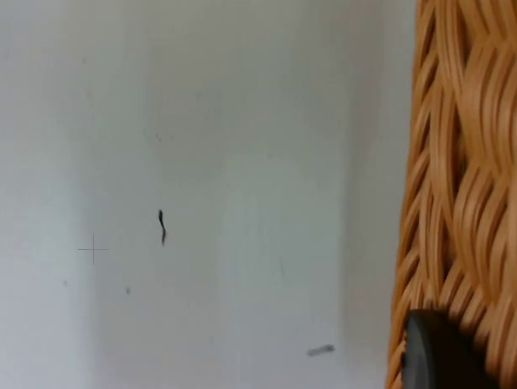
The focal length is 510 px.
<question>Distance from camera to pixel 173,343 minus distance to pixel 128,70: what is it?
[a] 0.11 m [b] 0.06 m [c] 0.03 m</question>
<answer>c</answer>
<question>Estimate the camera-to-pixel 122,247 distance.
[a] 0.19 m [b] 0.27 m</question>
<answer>a</answer>
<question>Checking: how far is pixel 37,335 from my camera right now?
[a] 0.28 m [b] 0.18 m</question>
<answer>b</answer>
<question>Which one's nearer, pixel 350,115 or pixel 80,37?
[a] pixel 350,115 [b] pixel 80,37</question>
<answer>b</answer>
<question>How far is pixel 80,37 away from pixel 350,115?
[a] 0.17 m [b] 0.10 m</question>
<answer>b</answer>
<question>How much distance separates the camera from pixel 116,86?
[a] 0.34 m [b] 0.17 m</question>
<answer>b</answer>
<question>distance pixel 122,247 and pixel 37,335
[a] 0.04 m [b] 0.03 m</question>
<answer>a</answer>
